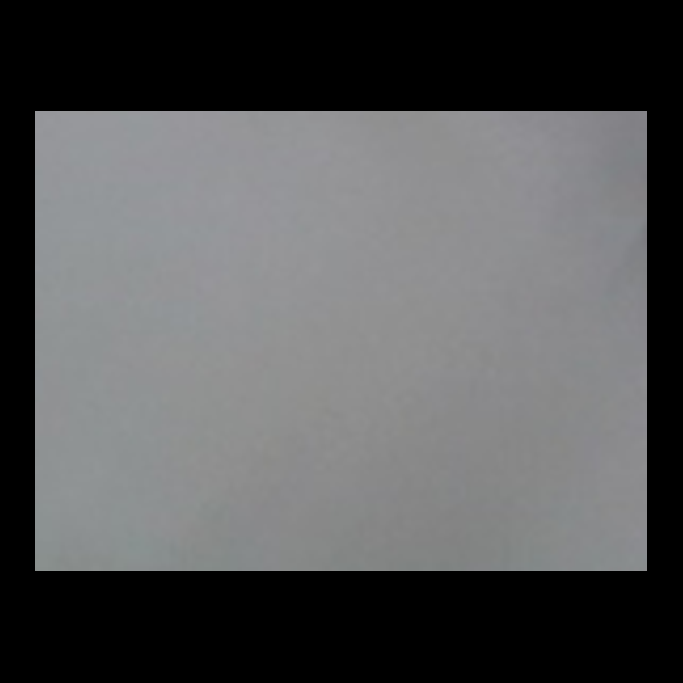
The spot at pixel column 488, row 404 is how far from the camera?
39.1 centimetres.

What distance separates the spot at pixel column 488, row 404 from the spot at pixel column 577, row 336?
About 6.0 centimetres.

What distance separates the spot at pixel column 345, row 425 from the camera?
It's 36.2 centimetres away.

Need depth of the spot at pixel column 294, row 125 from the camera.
That's 40.5 centimetres.

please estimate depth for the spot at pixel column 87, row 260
Roughly 34.4 centimetres from the viewpoint.

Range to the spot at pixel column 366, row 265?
It's 39.2 centimetres away.

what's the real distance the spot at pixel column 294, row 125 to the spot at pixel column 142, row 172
My estimate is 7.7 centimetres.

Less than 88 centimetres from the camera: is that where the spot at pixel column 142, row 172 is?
Yes.

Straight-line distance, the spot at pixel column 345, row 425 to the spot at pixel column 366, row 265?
Roughly 7.2 centimetres.

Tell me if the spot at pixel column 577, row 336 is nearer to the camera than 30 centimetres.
No.

